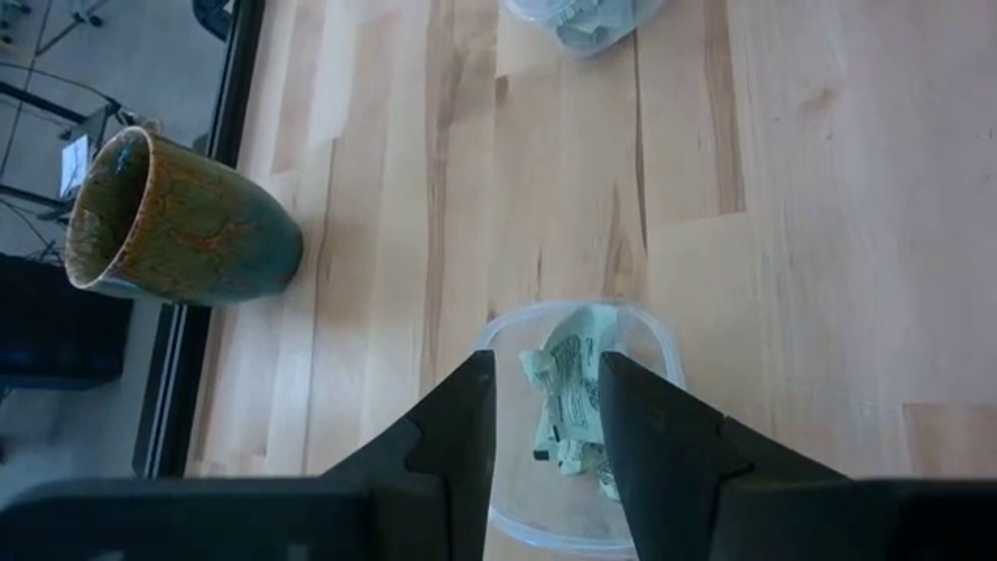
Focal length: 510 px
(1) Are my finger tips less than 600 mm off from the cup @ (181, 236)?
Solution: Yes.
